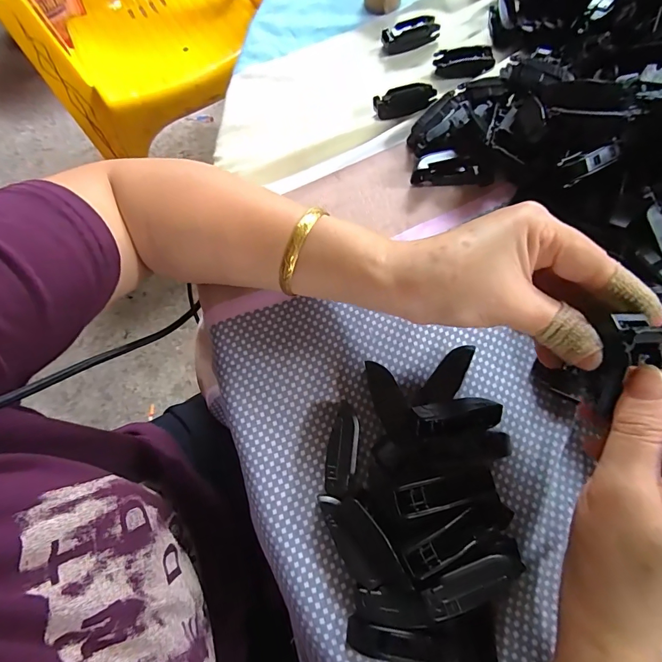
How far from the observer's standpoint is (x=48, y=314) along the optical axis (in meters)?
0.220

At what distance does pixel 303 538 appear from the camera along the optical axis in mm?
241

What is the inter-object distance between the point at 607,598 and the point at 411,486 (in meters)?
0.091

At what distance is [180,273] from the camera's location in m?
0.282

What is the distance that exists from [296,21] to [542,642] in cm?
49.9

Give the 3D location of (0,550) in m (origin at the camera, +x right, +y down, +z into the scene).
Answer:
(-0.142, 0.094, 0.173)

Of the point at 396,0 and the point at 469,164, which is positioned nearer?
the point at 469,164

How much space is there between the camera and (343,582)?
0.234 metres

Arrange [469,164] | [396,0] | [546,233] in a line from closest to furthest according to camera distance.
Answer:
1. [546,233]
2. [469,164]
3. [396,0]

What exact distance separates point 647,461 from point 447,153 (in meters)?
0.227

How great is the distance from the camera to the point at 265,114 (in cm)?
34.2

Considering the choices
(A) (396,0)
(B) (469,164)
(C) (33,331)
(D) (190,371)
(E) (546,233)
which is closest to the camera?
(E) (546,233)

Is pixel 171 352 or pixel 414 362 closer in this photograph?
pixel 414 362

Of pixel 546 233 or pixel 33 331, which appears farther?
pixel 33 331

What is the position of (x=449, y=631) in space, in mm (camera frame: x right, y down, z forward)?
(63, 160, 214)

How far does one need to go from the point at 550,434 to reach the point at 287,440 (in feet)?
0.547

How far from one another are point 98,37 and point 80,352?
0.817 m

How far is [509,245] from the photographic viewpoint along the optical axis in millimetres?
190

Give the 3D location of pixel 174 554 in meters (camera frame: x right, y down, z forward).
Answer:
(-0.108, 0.154, 0.278)

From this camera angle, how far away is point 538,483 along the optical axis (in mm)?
247

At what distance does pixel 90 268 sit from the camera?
0.235 metres

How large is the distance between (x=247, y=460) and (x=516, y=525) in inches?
6.62

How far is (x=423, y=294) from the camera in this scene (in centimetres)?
19.6
